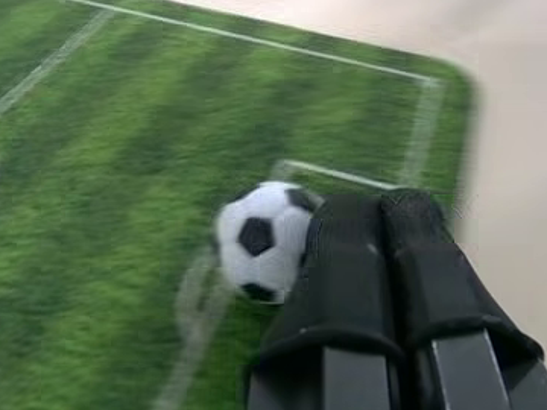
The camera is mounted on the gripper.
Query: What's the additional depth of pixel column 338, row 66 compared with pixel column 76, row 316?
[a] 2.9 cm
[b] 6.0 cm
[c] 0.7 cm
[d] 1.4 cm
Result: [b]
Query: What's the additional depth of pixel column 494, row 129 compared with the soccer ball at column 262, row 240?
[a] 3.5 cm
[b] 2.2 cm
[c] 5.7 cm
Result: [a]
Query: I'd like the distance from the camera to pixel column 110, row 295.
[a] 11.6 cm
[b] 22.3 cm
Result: [a]
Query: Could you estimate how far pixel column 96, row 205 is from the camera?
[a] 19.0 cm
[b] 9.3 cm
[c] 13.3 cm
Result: [c]
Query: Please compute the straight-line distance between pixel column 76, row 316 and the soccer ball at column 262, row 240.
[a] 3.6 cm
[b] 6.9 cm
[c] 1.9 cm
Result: [a]
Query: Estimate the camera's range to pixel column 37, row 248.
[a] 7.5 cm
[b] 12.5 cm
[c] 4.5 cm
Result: [b]
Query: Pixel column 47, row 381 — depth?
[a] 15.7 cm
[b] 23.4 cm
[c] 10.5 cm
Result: [c]
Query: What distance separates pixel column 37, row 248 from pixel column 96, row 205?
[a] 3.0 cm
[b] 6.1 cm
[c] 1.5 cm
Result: [c]
